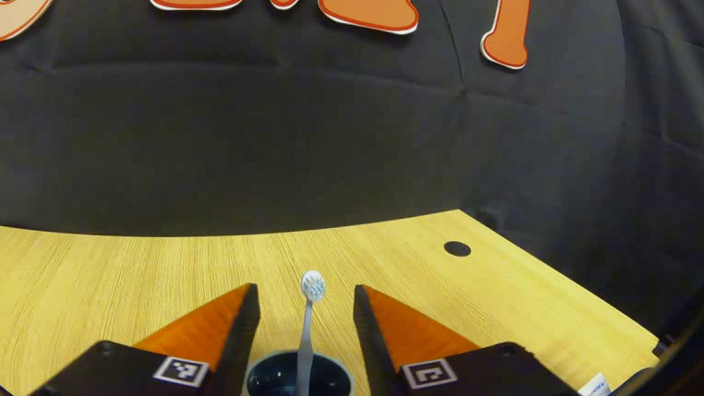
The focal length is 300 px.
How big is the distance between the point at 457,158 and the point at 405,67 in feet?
0.863

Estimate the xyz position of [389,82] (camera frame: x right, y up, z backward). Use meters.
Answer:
(0.061, 0.196, -0.421)

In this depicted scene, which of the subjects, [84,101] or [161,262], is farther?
[161,262]

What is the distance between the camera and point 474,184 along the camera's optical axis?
68.1cm

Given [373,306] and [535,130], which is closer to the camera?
[373,306]

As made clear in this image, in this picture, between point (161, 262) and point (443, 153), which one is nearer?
point (161, 262)

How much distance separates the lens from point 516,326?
36.3 centimetres

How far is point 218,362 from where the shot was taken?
77 millimetres

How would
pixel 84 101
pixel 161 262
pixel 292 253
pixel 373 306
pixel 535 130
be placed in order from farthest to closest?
pixel 535 130 > pixel 292 253 > pixel 161 262 > pixel 84 101 > pixel 373 306

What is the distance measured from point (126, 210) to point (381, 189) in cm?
44.7

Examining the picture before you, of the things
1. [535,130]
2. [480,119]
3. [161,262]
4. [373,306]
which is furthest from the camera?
[535,130]

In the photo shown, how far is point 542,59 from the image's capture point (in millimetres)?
531

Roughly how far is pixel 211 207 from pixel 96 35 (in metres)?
0.339

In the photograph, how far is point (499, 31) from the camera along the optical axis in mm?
436

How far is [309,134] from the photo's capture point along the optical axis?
0.421 m

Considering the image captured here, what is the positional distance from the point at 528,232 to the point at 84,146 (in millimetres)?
1136

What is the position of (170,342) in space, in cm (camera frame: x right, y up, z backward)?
(-6.1, -6.3, -8.1)

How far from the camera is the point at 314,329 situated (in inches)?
13.53

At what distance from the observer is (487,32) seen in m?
0.428

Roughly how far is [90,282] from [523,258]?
0.775 m

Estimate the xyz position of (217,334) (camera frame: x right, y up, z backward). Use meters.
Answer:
(-0.048, -0.062, -0.095)

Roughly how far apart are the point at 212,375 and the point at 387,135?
0.462 meters

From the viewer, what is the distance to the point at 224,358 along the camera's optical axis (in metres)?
0.080
